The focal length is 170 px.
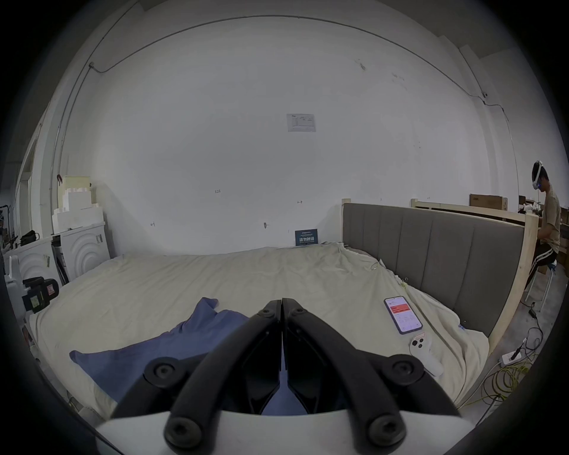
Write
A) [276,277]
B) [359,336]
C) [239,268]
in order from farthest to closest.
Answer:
1. [239,268]
2. [276,277]
3. [359,336]

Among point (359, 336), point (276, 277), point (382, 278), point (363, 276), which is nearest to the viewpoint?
point (359, 336)

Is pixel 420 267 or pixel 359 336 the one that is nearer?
pixel 359 336

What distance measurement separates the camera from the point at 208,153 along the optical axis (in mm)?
1121

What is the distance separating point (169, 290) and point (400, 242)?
1015 millimetres

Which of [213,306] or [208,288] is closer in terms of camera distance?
[213,306]

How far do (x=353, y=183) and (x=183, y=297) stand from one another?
1.357 metres

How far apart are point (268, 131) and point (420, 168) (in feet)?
5.044

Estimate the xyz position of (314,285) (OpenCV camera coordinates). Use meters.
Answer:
(0.122, 0.232, 0.653)

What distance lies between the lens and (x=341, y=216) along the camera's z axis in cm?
129.4

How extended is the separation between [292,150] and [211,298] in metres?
1.100

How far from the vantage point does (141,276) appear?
0.720 meters

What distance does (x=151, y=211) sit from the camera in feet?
3.732

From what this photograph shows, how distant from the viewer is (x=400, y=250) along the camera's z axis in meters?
0.571

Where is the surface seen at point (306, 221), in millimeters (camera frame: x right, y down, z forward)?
(167, -52, 1275)

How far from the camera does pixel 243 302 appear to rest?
56.8cm

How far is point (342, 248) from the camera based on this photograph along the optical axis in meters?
0.987

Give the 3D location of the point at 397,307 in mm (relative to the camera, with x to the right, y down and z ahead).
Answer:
(365, 256, 427)

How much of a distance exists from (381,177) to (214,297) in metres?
1.495

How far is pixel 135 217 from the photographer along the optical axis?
3.686ft

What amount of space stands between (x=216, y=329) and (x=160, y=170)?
1.320m

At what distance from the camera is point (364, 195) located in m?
1.287

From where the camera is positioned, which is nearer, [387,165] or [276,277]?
[276,277]
